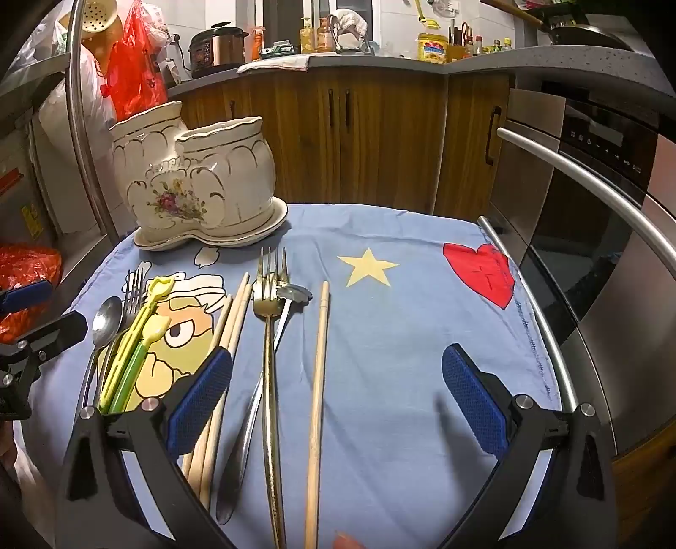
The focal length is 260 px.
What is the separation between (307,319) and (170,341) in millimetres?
104

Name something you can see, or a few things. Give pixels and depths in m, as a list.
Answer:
- dark spoon (292, 294): 0.187 m
- gold fork (268, 330): 0.164 m
- blue cartoon-print cloth (402, 338): 0.159 m
- single chopstick (319, 380): 0.138 m

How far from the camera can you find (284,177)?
104.5 centimetres

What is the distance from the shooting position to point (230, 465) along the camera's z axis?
98mm

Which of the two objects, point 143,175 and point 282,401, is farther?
point 143,175

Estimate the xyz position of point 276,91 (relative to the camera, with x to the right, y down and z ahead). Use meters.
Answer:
(-0.222, -0.711, 0.796)

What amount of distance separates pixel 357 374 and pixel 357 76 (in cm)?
98.9

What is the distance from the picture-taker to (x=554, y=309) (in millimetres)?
307

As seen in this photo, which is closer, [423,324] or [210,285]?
[423,324]

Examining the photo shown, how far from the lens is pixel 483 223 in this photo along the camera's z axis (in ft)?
1.62

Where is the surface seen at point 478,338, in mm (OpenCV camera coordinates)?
(97, 42, 153)

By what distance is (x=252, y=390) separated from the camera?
13.4 cm

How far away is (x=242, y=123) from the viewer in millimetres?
169

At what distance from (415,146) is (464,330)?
0.95 meters

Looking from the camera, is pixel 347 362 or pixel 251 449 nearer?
pixel 251 449

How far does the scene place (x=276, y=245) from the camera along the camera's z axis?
239 mm

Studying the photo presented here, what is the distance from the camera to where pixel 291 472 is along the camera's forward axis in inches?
3.88

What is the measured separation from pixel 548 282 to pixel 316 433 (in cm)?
43.1
